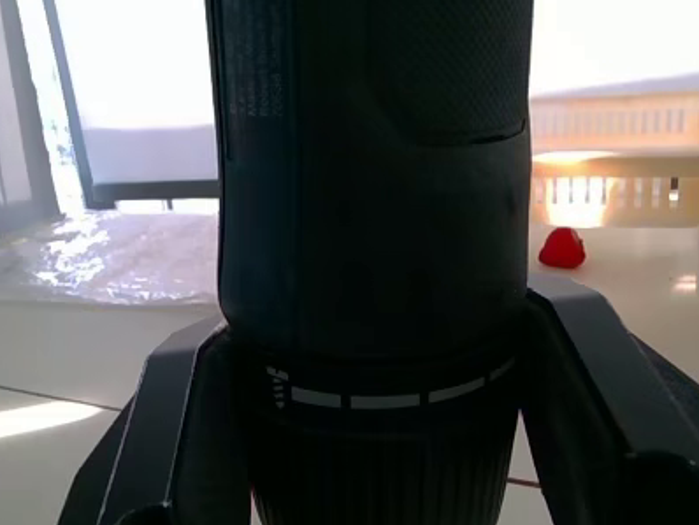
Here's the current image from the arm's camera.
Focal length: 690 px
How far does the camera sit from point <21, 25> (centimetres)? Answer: 103.1 centimetres.
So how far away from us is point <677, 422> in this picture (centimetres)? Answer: I'd estimate 6.5 centimetres.
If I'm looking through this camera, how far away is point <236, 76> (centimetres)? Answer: Somewhere near 7.2 centimetres.
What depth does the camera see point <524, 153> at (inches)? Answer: The depth is 3.1 inches.
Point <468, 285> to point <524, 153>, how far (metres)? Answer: Somewhere around 0.016 metres.
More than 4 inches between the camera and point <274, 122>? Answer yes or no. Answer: No
